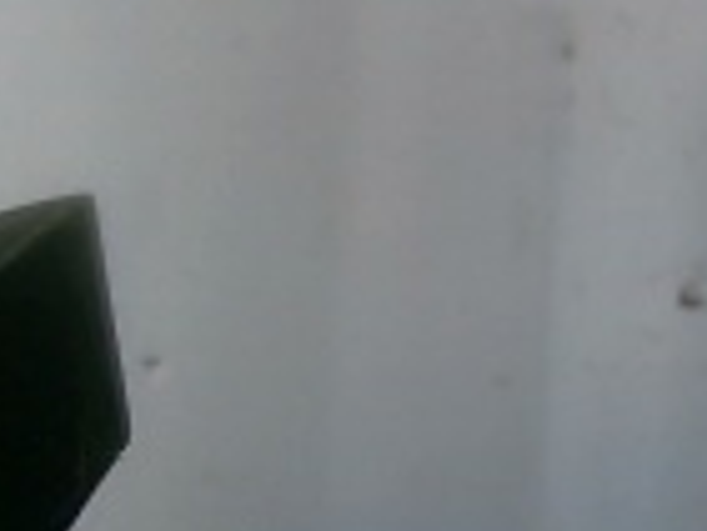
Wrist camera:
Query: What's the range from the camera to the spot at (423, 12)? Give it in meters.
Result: 0.290 meters.
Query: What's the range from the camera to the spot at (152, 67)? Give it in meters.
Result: 0.312 meters.
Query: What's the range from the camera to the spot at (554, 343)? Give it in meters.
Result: 0.300 meters.
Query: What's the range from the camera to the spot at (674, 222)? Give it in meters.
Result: 0.285 meters.
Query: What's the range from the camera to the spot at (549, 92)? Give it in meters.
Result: 0.286 meters.
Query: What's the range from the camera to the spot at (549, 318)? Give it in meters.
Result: 0.299 meters.
